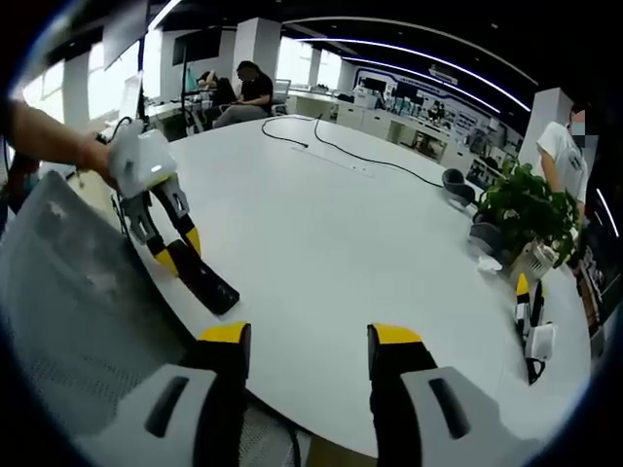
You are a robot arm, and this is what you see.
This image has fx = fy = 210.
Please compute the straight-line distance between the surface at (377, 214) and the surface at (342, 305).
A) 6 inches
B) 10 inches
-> B) 10 inches
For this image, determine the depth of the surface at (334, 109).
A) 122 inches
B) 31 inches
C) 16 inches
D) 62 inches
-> A) 122 inches
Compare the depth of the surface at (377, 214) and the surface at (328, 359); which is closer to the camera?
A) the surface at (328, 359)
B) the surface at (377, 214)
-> A) the surface at (328, 359)
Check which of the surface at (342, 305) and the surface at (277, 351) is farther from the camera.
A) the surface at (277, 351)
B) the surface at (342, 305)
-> B) the surface at (342, 305)
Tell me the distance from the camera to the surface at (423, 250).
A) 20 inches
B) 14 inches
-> B) 14 inches
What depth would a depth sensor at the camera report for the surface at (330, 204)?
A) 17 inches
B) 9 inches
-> A) 17 inches
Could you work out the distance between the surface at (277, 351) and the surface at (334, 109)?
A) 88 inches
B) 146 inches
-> B) 146 inches
